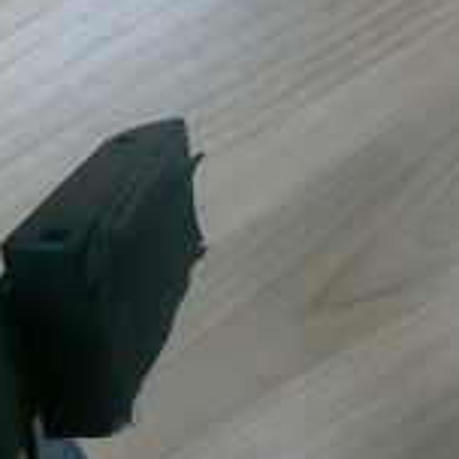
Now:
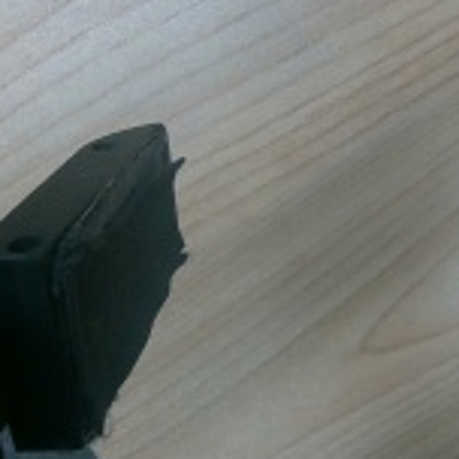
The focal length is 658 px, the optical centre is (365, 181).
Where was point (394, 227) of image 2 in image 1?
[347, 187]
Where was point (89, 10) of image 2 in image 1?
out of view
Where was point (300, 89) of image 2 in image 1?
[257, 56]
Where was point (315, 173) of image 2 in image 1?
[271, 136]
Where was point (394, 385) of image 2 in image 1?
[349, 340]
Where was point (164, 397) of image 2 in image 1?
hidden
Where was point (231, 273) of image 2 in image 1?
hidden
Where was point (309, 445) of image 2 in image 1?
[267, 401]
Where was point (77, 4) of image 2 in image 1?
out of view
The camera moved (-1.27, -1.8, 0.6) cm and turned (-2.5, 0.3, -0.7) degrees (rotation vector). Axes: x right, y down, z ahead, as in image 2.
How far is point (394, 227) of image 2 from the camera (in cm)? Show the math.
Same point in image 1: (347, 187)
Lens distortion: small
Without the rotation = (347, 187) rotated by (2.5, -0.3, 0.7) degrees = (344, 158)
Parallax in y = 158 − 227 = -69 px
Pixels from centre = 158 − 181 = -23 px
Depth = (focal length × move down − pixels from centre × move ahead) ÷ parallax = (658 × (-1.8) − (-23) × 0.6) ÷ (-69) = (-1184.4 − (-13.8)) ÷ (-69) = -1170.6 ÷ (-69) = 17.0 cm
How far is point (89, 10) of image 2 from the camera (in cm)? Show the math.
Same point in image 1: out of view, so can't triangulate
Estimated depth ≈ 16.7 cm
